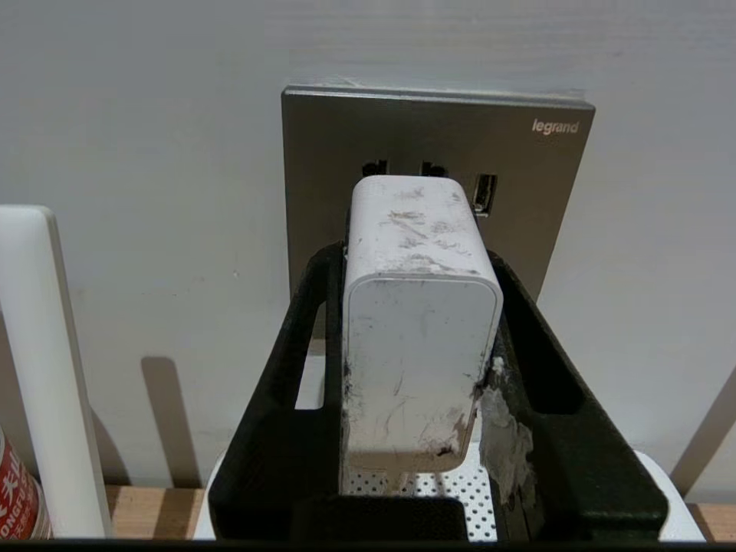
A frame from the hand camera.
Check: the grey wall socket at (409, 130) nearer than 6.3 cm to camera? Answer yes or no.
No
Check: the adapter at (420, 323) nearer than 7 cm to camera? Answer yes or no.
No
Check: the spot at pixel (445, 275) nearer than 20 cm to camera? Answer yes or no.
Yes
Check: the spot at pixel (152, 88) nearer than 20 cm to camera? Answer yes or no.
Yes
Check: the spot at pixel (478, 103) nearer than 20 cm to camera? Answer yes or no.
Yes
